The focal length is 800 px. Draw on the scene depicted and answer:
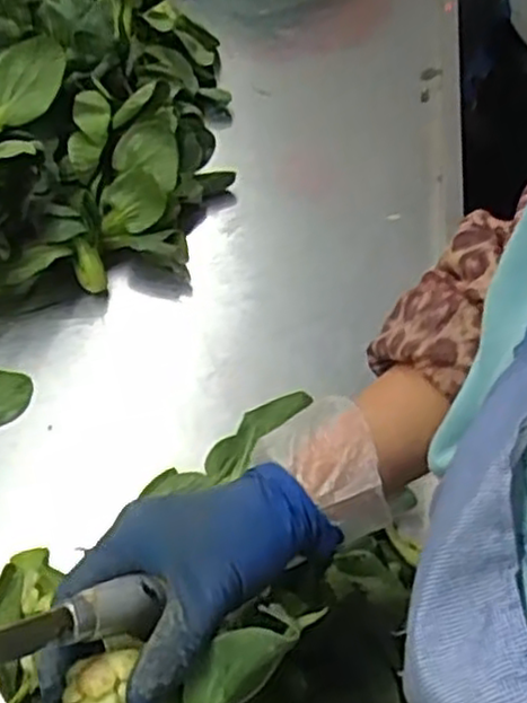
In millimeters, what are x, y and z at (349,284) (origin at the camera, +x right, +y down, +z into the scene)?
(76, -59, 706)

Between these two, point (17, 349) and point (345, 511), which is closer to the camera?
point (345, 511)

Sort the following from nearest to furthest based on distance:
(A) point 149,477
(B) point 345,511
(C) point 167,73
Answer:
(B) point 345,511 → (A) point 149,477 → (C) point 167,73

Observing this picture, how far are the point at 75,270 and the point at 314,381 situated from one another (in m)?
0.222

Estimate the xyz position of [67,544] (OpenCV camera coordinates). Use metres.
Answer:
(-0.132, 0.130, 0.541)

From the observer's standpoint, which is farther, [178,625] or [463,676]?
[178,625]

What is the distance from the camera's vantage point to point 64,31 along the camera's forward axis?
779 mm

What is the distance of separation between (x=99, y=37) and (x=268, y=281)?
29.8 centimetres

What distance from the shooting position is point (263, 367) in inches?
25.24

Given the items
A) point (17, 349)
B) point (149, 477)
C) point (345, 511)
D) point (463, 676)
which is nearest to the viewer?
point (463, 676)

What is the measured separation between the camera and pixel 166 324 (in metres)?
0.673

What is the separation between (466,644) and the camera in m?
0.266

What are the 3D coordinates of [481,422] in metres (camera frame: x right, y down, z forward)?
(0.091, 0.030, 0.334)

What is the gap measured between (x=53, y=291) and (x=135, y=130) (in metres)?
0.164

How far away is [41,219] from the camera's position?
2.152 feet

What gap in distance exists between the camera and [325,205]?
772 mm

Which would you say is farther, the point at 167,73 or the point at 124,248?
the point at 167,73

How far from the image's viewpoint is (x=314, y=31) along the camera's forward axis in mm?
1030

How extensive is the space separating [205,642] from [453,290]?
0.220 metres

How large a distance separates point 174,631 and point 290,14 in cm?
90.7

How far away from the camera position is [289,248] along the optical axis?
735 mm

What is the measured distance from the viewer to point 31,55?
0.660m

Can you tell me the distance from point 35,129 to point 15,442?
0.891 ft
